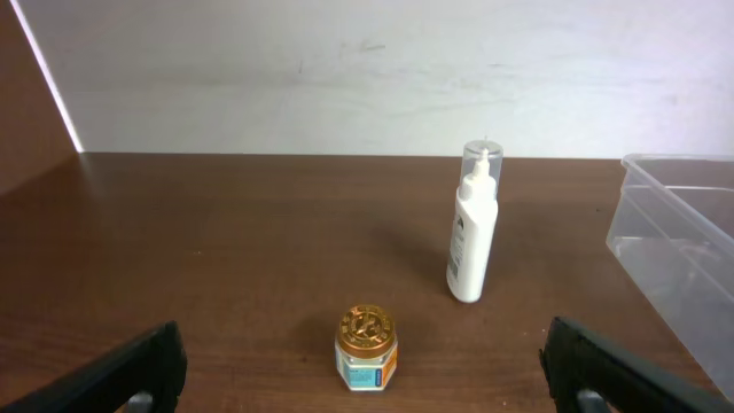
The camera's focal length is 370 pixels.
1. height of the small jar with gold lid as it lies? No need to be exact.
0.05 meters
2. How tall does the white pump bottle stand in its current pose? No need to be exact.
0.12 meters
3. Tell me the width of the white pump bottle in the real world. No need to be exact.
0.03 meters
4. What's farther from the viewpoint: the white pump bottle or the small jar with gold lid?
The white pump bottle
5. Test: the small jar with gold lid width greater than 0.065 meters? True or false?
False
